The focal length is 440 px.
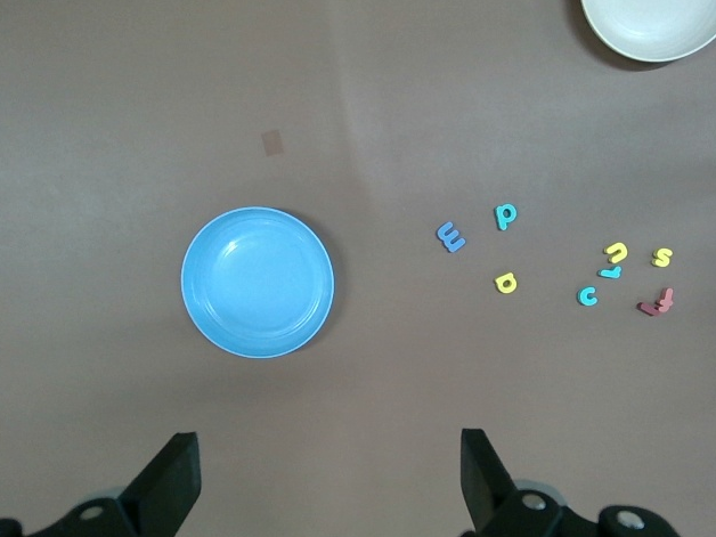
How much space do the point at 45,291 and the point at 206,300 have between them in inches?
8.99

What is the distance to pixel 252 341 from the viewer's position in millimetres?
592

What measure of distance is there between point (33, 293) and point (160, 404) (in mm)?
229

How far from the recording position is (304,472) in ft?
2.064

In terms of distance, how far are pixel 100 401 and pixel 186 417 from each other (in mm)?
123

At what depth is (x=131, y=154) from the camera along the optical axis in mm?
577

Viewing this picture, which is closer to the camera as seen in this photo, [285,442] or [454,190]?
[454,190]

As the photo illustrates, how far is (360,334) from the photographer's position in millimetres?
602

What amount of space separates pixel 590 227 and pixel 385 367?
330mm

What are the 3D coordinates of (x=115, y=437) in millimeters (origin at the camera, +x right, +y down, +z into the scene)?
(-346, 241, 626)

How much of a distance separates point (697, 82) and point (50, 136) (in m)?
0.833

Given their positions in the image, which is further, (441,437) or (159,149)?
(441,437)

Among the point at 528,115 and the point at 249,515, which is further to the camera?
the point at 249,515

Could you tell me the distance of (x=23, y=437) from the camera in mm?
628

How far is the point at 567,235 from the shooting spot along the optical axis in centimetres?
58.1

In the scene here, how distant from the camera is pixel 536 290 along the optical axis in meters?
0.590

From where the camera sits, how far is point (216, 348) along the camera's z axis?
60.8 centimetres

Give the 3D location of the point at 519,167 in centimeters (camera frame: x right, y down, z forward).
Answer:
(20.9, -13.1, 57.1)

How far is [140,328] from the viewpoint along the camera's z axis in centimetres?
60.6

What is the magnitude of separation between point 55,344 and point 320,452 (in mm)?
400

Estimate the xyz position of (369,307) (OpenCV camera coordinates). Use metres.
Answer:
(0.016, 0.052, 0.597)
